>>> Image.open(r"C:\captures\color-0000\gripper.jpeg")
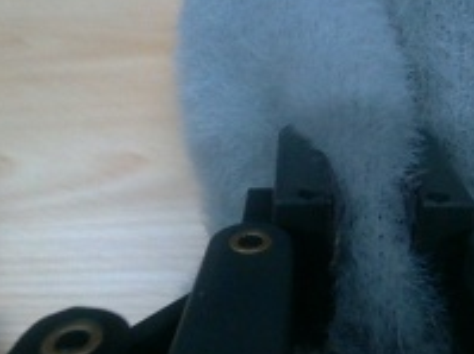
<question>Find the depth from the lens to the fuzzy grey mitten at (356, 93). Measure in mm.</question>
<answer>87 mm</answer>
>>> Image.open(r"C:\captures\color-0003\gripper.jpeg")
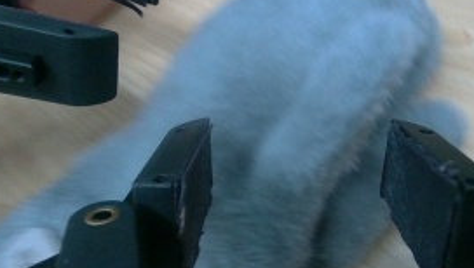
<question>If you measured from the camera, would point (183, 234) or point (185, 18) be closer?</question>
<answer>point (183, 234)</answer>
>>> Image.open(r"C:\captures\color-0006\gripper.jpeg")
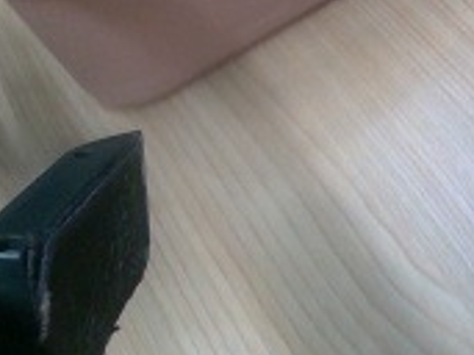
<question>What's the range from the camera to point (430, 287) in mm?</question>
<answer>188 mm</answer>
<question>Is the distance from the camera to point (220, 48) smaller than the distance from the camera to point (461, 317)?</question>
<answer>no</answer>
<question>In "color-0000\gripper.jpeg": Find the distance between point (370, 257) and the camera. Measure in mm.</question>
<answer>79 mm</answer>
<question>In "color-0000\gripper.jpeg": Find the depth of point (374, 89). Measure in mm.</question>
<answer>86 mm</answer>
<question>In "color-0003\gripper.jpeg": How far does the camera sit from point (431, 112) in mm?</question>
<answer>167 mm</answer>
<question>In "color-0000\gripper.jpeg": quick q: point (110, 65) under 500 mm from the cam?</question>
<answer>yes</answer>
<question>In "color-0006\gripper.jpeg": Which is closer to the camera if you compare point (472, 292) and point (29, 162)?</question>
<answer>point (472, 292)</answer>
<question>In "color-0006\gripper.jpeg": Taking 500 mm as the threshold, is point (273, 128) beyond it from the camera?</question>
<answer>no</answer>
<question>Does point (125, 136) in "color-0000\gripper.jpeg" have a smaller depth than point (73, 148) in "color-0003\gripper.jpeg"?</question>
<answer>yes</answer>
